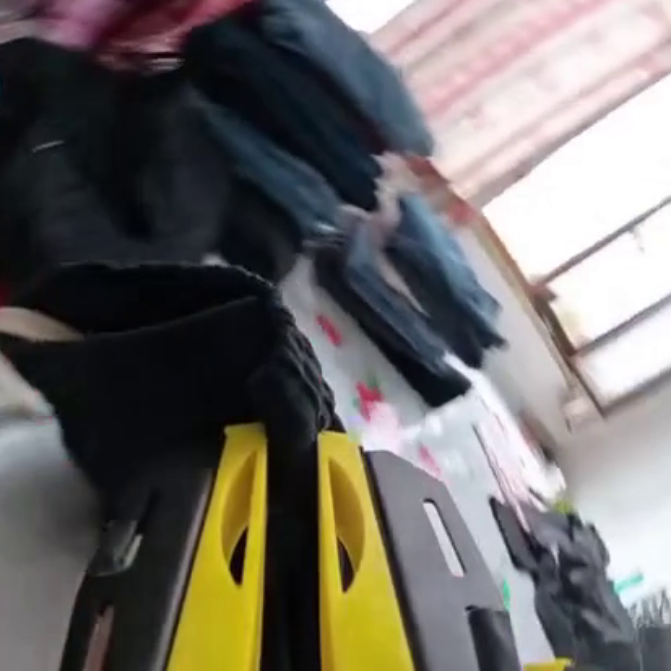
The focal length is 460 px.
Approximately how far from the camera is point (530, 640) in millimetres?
909

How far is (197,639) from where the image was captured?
59 millimetres

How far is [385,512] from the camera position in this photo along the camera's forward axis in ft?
0.297

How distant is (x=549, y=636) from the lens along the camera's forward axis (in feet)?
3.224

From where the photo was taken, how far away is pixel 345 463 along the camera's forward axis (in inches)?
4.13

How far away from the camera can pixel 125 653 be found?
0.054 m

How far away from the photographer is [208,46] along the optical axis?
2.073ft

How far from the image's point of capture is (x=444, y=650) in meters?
0.061

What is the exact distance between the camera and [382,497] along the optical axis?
9.4cm
